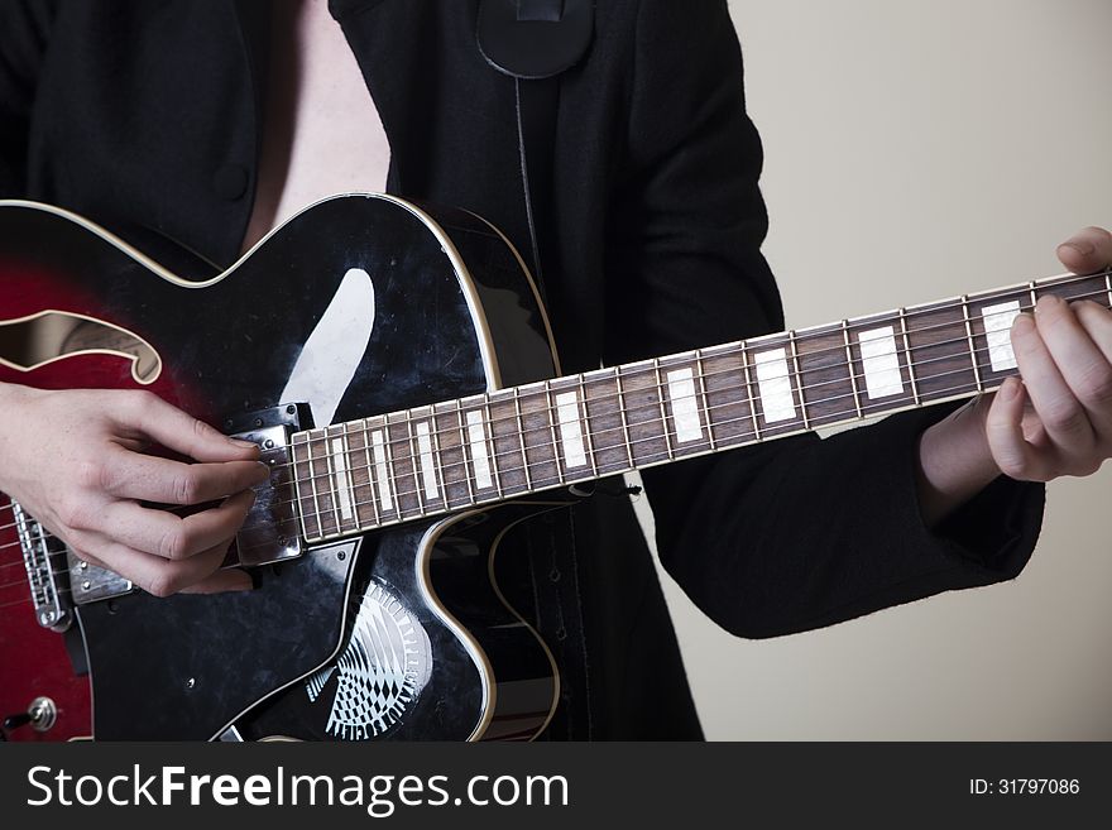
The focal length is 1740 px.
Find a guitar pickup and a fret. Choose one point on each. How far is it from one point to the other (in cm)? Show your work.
Guitar pickup: at (274, 492), depth ~ 85.3 cm
Fret: at (320, 483), depth ~ 84.2 cm
Gap across the image ~ 2.4 cm
Depth gap = 85.3 - 84.2 = 1.1 cm
Straight-line distance = sqrt(gap across the image**2 + depth gap**2) = sqrt(2.4**2 + 1.1**2) = 2.6 cm
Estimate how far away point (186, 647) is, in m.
0.879
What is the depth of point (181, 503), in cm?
81.1
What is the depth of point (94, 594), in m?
0.894
